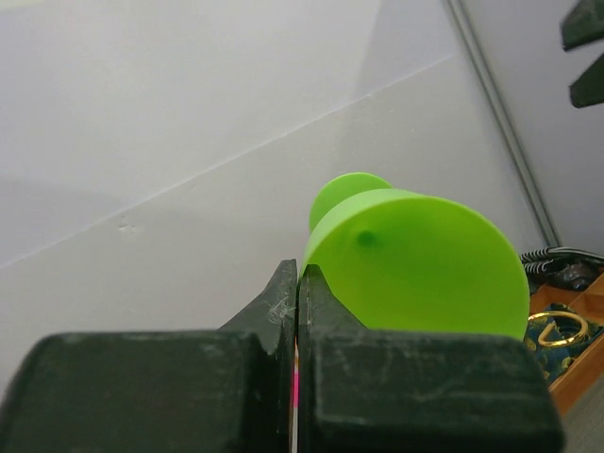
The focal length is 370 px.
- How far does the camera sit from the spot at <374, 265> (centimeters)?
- approx. 18.1 centimeters
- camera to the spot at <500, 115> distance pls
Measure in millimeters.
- approx. 867 millimeters
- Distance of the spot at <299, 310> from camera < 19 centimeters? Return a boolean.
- true
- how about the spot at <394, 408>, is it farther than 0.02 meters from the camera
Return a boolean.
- true
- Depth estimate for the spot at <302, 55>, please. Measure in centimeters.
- approx. 72.4 centimeters
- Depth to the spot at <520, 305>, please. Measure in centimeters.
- approx. 13.3 centimeters
